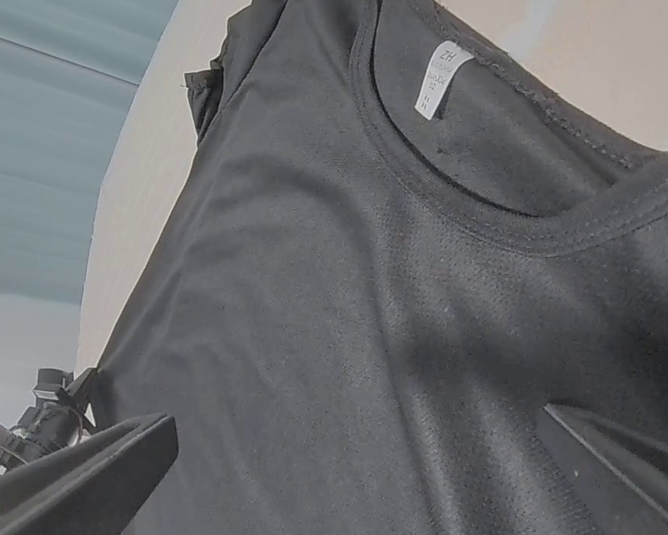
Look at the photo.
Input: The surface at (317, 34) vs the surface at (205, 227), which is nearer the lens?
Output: The surface at (317, 34)
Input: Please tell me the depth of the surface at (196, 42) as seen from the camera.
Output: 21.4 in
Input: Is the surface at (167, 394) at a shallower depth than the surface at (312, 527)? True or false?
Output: False
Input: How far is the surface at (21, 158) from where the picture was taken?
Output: 60.2 in
